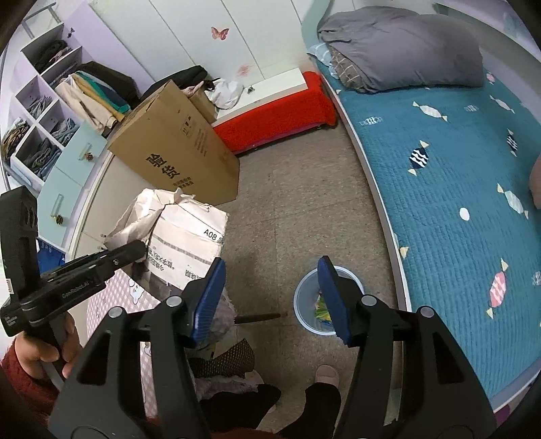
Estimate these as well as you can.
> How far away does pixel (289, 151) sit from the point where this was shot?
55.8 inches.
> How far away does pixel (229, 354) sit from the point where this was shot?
22.4 inches.
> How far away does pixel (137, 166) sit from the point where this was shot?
41.6 inches.
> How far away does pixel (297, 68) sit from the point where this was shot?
49.5 inches.
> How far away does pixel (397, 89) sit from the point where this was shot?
28.7 inches.
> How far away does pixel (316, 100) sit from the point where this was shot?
45.2 inches.
